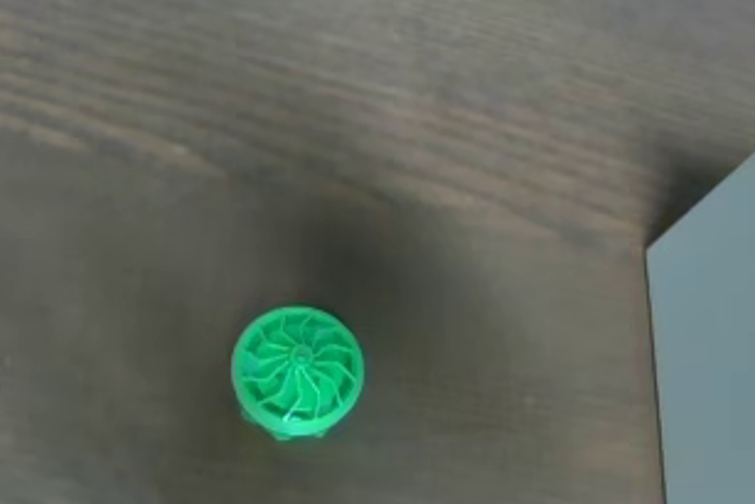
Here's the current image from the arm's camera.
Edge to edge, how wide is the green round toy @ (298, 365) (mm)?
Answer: 52 mm
